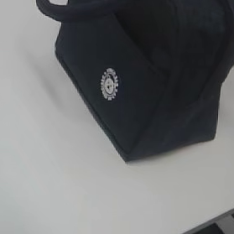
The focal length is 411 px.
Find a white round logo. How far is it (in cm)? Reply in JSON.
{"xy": [108, 85], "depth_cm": 46.5}
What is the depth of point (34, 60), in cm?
58.8
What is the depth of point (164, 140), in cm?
46.4
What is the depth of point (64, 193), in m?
0.46
